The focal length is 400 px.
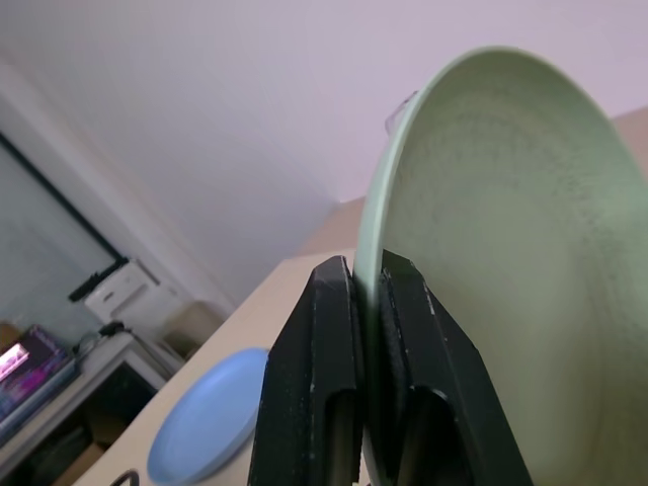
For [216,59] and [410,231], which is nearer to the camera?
[410,231]

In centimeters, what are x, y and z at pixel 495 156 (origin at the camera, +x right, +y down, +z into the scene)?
(6.7, -3.3, 15.0)

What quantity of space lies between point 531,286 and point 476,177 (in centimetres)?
5.2

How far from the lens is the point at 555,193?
0.172 meters

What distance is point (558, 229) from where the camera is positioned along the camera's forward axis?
0.568 feet

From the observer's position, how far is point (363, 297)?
0.079 metres

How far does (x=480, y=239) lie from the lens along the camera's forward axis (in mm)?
142

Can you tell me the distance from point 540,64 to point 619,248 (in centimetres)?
9.7

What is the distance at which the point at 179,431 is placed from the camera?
1.763ft

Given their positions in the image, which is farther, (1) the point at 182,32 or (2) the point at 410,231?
(1) the point at 182,32

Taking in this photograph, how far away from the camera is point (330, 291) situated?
0.242 ft

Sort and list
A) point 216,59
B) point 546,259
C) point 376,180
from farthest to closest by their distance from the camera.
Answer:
point 216,59 → point 546,259 → point 376,180

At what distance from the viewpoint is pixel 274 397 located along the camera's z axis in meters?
0.061

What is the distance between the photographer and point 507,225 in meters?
0.151

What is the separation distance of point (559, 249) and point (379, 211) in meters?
0.130

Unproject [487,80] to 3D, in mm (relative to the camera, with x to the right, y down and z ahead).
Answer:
(59, -57, 138)

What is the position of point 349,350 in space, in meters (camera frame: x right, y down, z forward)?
(0.005, 0.017, 0.064)

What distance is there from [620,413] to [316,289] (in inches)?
5.96

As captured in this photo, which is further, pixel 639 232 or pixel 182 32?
pixel 182 32

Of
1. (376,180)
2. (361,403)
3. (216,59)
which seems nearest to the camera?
(361,403)

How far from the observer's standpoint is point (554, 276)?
0.169 meters

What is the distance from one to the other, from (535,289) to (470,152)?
0.209ft
